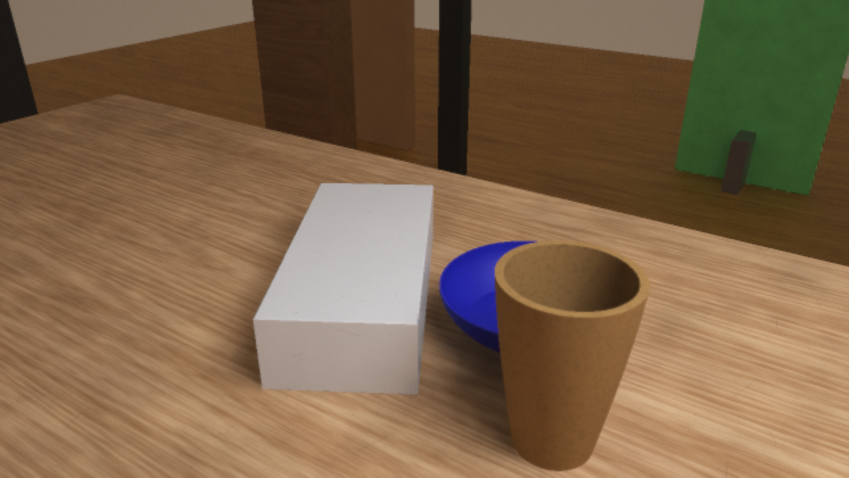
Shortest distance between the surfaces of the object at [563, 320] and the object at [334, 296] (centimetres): 4.9
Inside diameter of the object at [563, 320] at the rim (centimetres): 6.1
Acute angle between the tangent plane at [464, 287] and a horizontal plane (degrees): 47
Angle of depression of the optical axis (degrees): 27
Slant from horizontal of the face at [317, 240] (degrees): 0
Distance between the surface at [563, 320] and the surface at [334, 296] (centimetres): 15.1
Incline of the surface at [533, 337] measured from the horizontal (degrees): 84
